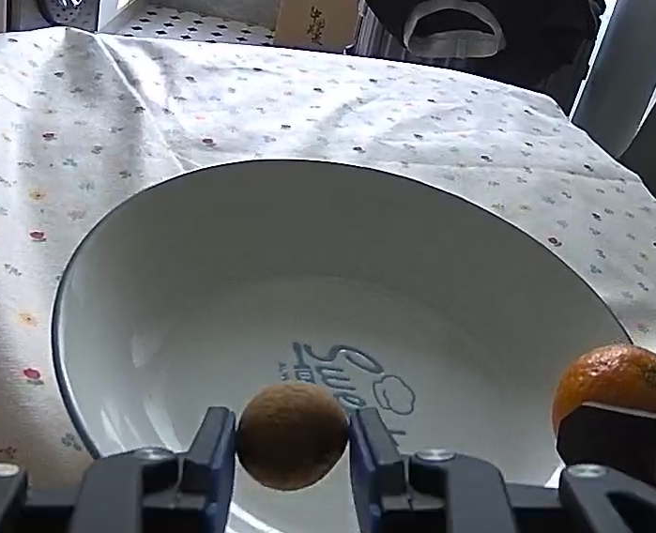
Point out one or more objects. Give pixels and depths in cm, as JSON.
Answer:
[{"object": "white bowl", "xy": [209, 233], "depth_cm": 26.9}, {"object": "brown kiwi", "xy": [291, 434], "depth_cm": 13.4}]

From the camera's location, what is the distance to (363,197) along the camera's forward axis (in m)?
0.304

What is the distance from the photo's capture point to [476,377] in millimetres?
268

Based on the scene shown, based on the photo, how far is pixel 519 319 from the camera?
28.2 cm

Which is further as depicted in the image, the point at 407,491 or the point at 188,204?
the point at 188,204

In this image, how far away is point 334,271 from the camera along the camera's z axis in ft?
0.953

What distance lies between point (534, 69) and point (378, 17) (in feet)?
0.988

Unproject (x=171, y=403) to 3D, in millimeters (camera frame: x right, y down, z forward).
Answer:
(-50, 44, 217)

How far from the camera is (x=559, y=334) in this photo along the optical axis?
27.1 centimetres

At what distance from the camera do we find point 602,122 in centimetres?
132.4

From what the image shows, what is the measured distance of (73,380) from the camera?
0.596 ft

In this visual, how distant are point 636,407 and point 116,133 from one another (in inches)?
11.73

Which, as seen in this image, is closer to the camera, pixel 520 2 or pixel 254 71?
pixel 254 71

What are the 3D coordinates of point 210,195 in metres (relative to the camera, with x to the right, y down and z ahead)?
(-0.046, -0.028, 0.274)

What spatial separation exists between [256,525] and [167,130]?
251mm

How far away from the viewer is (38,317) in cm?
24.1

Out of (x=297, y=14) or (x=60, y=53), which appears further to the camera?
(x=297, y=14)
